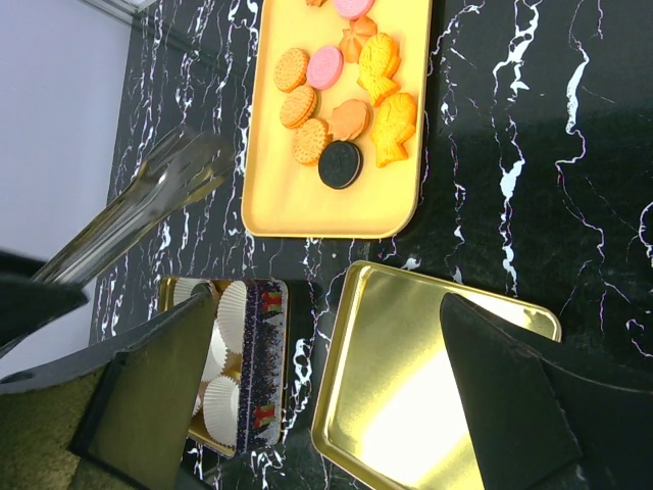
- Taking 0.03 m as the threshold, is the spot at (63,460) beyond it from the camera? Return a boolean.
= True
